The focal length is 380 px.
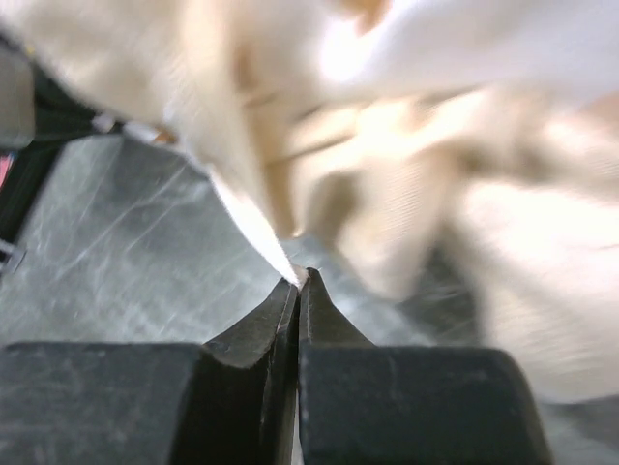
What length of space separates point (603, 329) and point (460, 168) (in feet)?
0.147

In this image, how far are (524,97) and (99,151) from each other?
1.165 ft

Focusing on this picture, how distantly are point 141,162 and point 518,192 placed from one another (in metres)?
0.296

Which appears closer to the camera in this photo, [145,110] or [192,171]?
[145,110]

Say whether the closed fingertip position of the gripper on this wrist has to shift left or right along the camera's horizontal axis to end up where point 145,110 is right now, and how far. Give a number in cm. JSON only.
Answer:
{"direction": "left", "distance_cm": 4.8}

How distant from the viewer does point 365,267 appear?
0.386 ft

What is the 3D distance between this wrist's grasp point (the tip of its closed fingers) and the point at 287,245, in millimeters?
79

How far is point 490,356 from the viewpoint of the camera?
1.32 inches

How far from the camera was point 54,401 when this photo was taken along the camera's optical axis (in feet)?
0.101

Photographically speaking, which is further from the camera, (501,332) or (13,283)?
(13,283)

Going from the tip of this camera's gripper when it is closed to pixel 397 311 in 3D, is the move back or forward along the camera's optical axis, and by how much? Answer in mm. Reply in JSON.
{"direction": "forward", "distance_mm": 42}

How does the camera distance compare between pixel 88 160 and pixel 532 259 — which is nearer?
pixel 532 259

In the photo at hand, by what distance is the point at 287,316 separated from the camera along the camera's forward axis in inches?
3.76

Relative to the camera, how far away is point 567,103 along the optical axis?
2.98 inches

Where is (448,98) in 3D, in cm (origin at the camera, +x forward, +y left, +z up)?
(8.8, -3.1, 3.1)

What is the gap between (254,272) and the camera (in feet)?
0.769

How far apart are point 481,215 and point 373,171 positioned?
2.7 centimetres

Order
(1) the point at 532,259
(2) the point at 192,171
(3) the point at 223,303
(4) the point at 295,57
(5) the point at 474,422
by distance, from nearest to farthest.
(5) the point at 474,422
(1) the point at 532,259
(4) the point at 295,57
(3) the point at 223,303
(2) the point at 192,171

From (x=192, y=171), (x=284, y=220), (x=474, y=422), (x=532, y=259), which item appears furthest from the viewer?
(x=192, y=171)

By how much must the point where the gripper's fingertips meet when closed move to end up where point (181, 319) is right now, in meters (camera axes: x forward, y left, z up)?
(0.102, 0.085, -0.040)

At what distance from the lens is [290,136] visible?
0.117 m

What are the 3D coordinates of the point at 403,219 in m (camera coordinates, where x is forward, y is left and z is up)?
(0.094, -0.021, 0.003)

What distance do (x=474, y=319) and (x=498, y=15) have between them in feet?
0.450

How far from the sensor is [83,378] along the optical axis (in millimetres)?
32

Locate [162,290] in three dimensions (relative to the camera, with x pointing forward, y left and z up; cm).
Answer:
(26.5, 10.8, -4.2)

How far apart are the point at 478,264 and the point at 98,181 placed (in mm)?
332

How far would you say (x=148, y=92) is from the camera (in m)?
0.113
